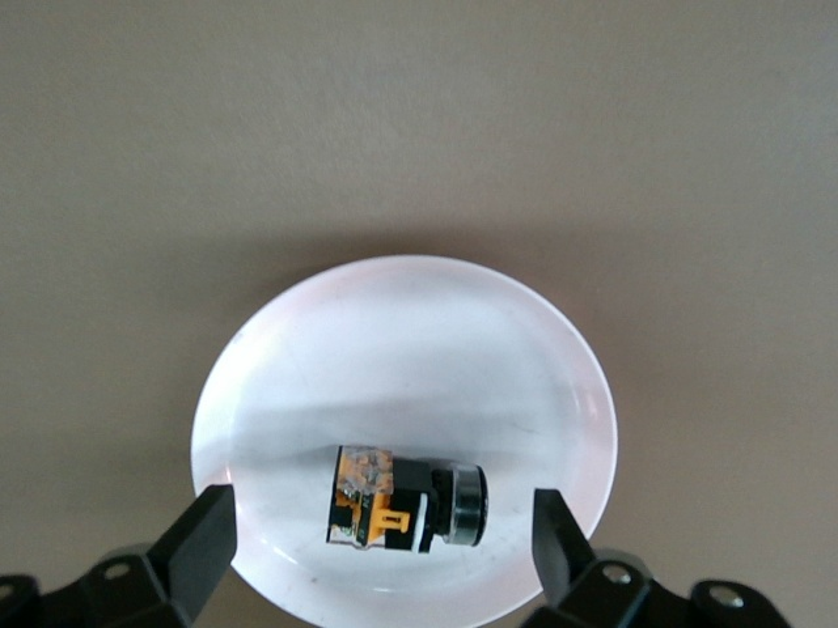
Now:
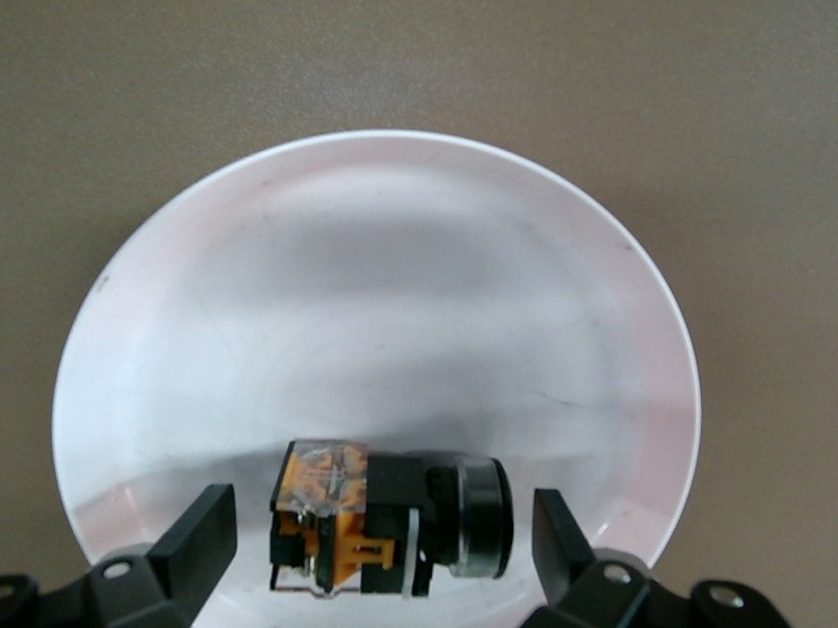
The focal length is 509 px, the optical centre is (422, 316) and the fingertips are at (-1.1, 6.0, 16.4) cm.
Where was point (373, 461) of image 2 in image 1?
[396, 462]
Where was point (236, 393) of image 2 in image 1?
[305, 410]
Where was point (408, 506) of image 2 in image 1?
[420, 491]
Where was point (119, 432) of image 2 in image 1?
[226, 433]
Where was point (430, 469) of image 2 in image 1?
[434, 470]
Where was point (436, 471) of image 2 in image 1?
[438, 472]
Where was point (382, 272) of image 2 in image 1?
[411, 337]
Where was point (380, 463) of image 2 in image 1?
[400, 464]
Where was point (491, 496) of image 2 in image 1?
[474, 490]
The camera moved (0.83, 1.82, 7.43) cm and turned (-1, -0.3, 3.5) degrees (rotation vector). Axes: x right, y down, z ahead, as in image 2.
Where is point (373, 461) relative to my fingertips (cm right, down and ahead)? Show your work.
In image 1: (396, 462)
Lens distortion: small
Without the rotation = (396, 462) rotated by (1, 0.3, -3.5) degrees = (407, 454)
Shift in x = 407 - 373 = 34 px
Pixels from centre = 407 - 422 = -15 px
Depth = (focal length * move right - pixels from centre * move ahead) / shift = (509 * 0.83 - (-15) * 7.43) / 34 = (422.47 - (-111.45)) / 34 = 533.92 / 34 = 15.7 cm
Right of the camera = (x - centre x) * depth / focal length = (373 - 422) * 15.7 / 509 = -1.5 cm
Down from the camera = (y - centre y) * depth / focal length = (461 - 316) * 15.7 / 509 = 4.5 cm
Offset = (right, down, depth) - fingertips = (-1.5, 4.5, 15.7) - (-1.1, 6.0, 16.4) = (-0.4, -1.5, -0.7) cm
If I closed now, would that point be between the fingertips? maybe
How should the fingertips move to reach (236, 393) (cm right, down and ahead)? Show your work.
In image 1: (305, 410)
Lens distortion: small
Without the rotation = (305, 410) rotated by (1, 0.3, -3.5) degrees = (314, 408)
Shift in x = 314 - 236 = 78 px
Pixels from centre = 314 - 422 = -108 px
Depth = (focal length * move right - pixels from centre * move ahead) / shift = (509 * 0.83 - (-108) * 7.43) / 78 = (422.47 - (-802.44)) / 78 = 1224.91 / 78 = 15.7 cm
Right of the camera = (x - centre x) * depth / focal length = (236 - 422) * 15.7 / 509 = -5.7 cm
Down from the camera = (y - centre y) * depth / focal length = (393 - 316) * 15.7 / 509 = 2.4 cm
Offset = (right, down, depth) - fingertips = (-5.7, 2.4, 15.7) - (-1.1, 6.0, 16.4) = (-4.6, -3.6, -0.7) cm
If I closed now, would that point be between the fingertips? no
